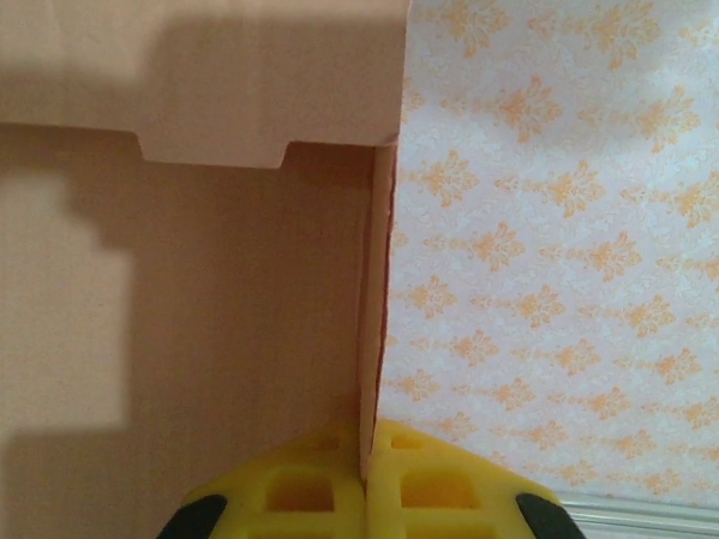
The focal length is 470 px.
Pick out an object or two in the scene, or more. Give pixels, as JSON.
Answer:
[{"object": "paper box", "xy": [195, 281]}]

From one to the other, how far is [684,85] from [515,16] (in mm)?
162

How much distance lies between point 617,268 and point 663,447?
0.317m

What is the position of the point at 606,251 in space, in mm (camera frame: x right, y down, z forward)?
(261, -19, 487)

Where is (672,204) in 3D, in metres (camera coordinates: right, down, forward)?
(0.309, -0.064, 0.453)

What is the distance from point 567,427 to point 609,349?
144 mm

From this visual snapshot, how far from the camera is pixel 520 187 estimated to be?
0.458 metres

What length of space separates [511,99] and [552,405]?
15.89 inches

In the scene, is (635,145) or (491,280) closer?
(635,145)

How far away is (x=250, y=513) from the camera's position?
0.201ft

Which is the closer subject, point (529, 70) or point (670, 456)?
point (529, 70)

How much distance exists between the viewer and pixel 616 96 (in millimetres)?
406

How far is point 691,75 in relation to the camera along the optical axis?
1.284 feet

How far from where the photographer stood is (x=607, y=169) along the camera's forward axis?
1.447ft

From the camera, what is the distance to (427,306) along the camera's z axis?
0.544m

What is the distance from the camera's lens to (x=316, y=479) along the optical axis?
0.237ft

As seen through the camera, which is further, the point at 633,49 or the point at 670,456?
the point at 670,456

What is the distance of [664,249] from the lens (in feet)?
1.573
